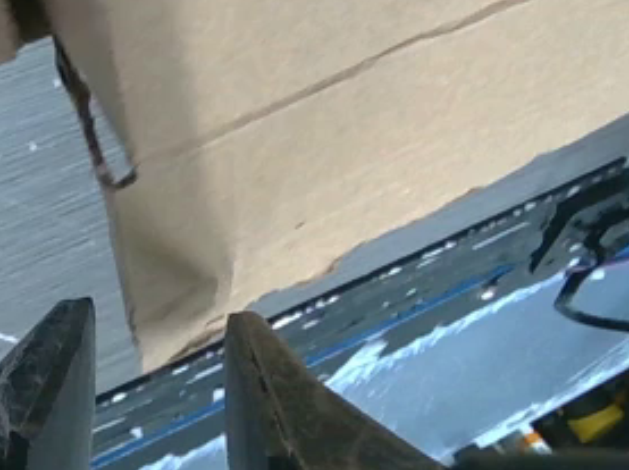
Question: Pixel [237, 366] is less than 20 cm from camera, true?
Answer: Yes.

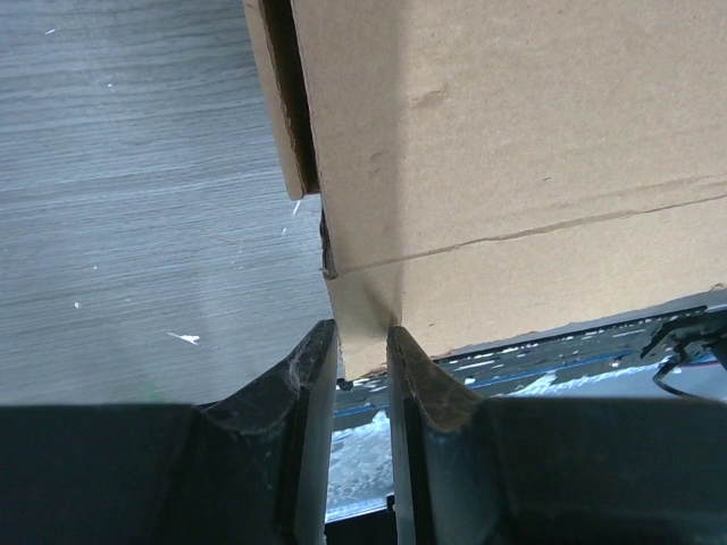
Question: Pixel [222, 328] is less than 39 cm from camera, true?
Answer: Yes.

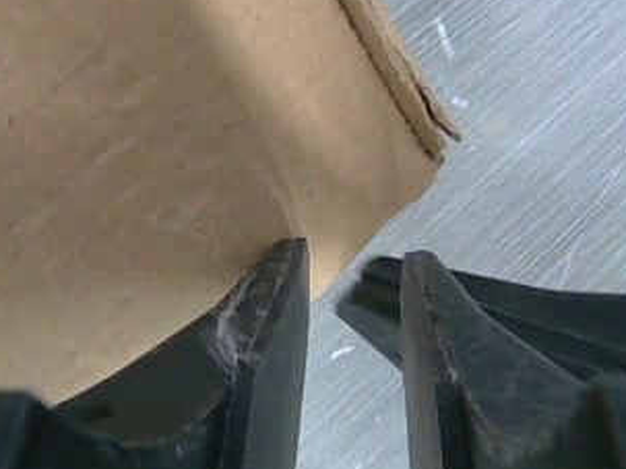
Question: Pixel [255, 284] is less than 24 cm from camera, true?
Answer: Yes.

